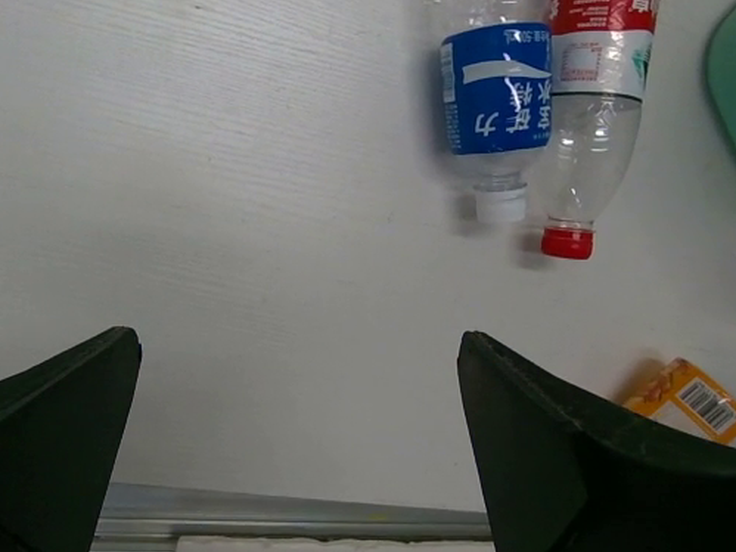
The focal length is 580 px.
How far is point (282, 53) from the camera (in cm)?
34.7
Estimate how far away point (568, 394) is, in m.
0.10
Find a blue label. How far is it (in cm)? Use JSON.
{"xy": [496, 65], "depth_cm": 32.0}
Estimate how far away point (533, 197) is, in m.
0.39
